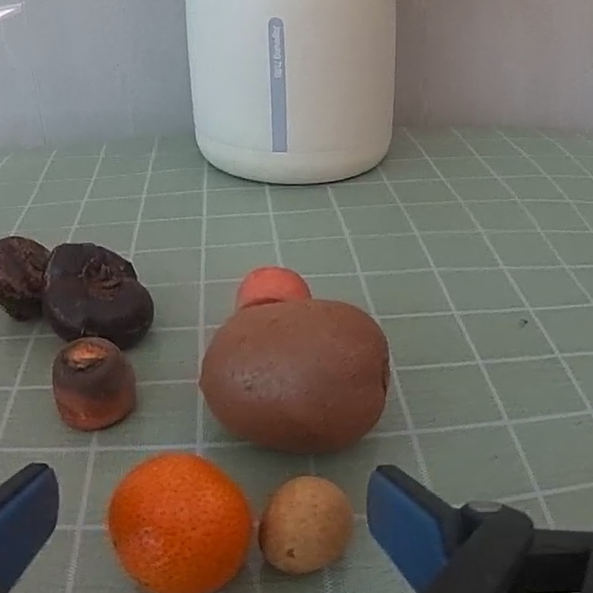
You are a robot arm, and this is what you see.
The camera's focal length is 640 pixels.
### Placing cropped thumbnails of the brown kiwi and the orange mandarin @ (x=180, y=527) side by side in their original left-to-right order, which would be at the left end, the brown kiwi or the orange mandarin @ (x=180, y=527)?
The orange mandarin.

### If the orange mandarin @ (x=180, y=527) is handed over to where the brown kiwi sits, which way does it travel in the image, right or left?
Right.

